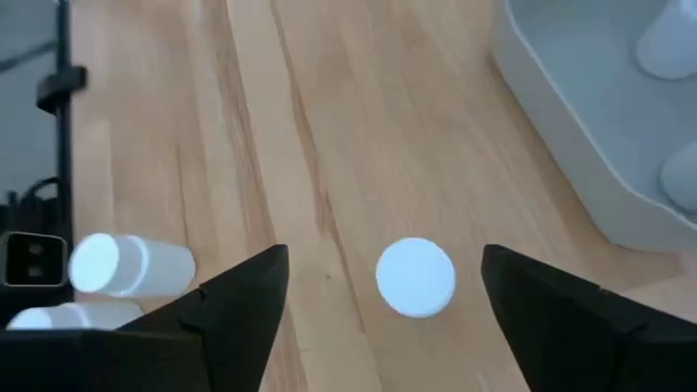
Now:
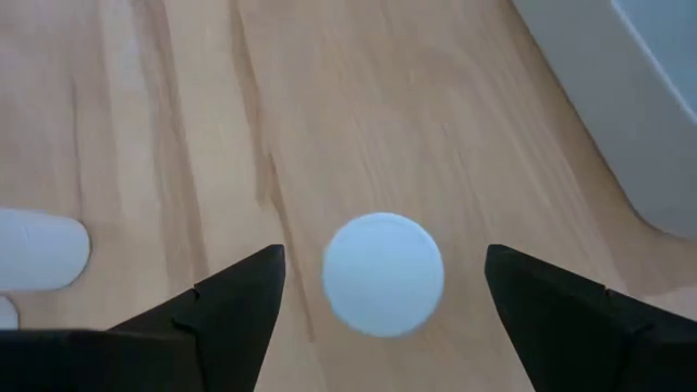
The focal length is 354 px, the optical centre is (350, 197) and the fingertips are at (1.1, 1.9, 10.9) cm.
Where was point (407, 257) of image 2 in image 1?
[430, 266]
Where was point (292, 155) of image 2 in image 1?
[343, 196]
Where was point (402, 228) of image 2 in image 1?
[427, 248]
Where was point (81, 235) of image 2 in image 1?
[188, 258]
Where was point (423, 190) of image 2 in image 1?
[442, 220]
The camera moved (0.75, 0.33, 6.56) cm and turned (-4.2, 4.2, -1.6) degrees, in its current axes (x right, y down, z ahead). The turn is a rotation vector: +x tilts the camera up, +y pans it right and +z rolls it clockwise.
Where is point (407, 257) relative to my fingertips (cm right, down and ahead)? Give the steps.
Match in image 1: (430, 266)
Lens distortion: small, but there's too little parallax to triangulate reliably
Depth: about 9.8 cm
Right of the camera = (x - centre x) * depth / focal length = (407 - 350) * 9.8 / 354 = 1.6 cm
Down from the camera = (y - centre y) * depth / focal length = (257 - 197) * 9.8 / 354 = 1.7 cm
Offset = (right, down, depth) - fingertips = (1.6, 1.7, 9.8) - (1.1, 1.9, 10.9) = (0.5, -0.2, -1.1) cm
Between the fingers? yes
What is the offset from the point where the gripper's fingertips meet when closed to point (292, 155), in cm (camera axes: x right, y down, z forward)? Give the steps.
Match in image 1: (343, 196)
Lens distortion: small
With the camera's turn undone = (343, 196) rotated by (4.2, -4.2, 1.6) degrees = (317, 169)
Parallax in x = 317 - 292 = 25 px
Pixels from centre = 317 - 350 = -33 px
Depth = (focal length * move right - pixels from centre * move ahead) / parallax = (354 * 0.75 - (-33) * 6.56) / 25 = (265.5 - (-216.48)) / 25 = 481.98 / 25 = 19.3 cm
Right of the camera = (x - centre x) * depth / focal length = (292 - 350) * 19.3 / 354 = -3.2 cm
Down from the camera = (y - centre y) * depth / focal length = (155 - 197) * 19.3 / 354 = -2.3 cm
Offset = (right, down, depth) - fingertips = (-3.2, -2.3, 19.3) - (1.1, 1.9, 10.9) = (-4.3, -4.2, 8.4) cm
Between the fingers? no
